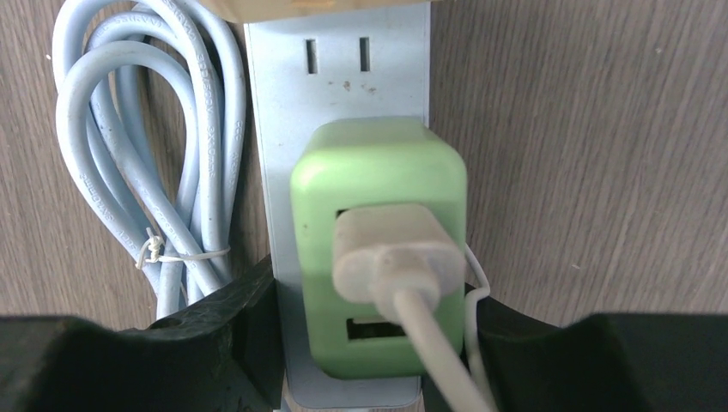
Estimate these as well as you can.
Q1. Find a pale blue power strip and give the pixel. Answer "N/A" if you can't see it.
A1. 360,86

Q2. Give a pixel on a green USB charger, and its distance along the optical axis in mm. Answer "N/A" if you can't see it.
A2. 379,190, 73 millimetres

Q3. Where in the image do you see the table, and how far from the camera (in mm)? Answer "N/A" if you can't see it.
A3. 584,129, 130 millimetres

